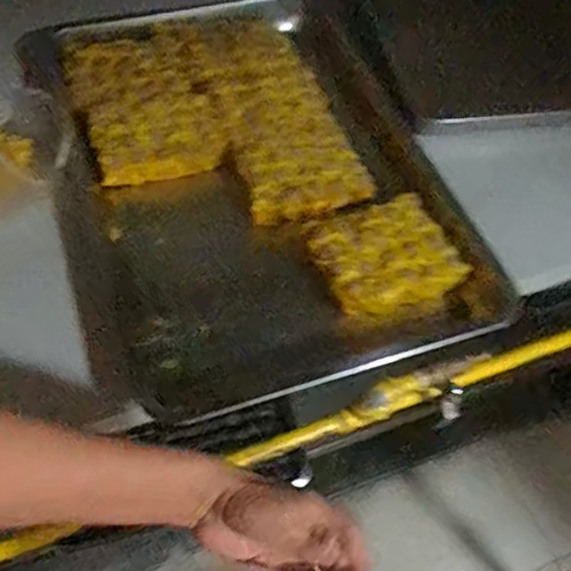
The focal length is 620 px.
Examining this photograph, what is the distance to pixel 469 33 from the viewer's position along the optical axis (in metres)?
0.789

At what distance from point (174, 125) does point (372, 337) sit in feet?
1.127

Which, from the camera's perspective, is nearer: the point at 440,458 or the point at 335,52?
the point at 335,52

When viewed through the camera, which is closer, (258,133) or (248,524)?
(248,524)

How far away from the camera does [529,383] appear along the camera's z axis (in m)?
1.394

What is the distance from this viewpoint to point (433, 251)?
662 mm

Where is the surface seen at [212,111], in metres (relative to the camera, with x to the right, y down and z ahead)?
(-0.089, -0.210, 0.763)

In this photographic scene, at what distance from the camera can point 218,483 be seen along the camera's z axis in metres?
0.385

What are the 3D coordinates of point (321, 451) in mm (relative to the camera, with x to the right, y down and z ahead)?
(59, 270, 999)

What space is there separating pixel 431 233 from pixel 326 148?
0.552ft

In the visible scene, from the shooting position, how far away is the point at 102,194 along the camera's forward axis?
71.5 cm

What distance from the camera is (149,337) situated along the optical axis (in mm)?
619

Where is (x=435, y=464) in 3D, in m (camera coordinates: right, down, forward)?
(0.336, 0.401, 1.376)

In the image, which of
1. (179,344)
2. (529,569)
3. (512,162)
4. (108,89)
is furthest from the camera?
(529,569)

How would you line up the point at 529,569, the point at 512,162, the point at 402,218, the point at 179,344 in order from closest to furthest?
1. the point at 179,344
2. the point at 402,218
3. the point at 512,162
4. the point at 529,569

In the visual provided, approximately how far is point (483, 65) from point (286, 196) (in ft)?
1.018

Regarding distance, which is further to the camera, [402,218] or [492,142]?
[492,142]

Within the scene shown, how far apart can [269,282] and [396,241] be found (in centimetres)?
14.5

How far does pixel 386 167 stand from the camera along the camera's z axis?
2.412ft

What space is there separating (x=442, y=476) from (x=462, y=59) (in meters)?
0.922

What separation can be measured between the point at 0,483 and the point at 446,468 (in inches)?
47.07

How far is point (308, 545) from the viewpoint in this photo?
400 millimetres

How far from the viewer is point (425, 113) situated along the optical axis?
79.6cm
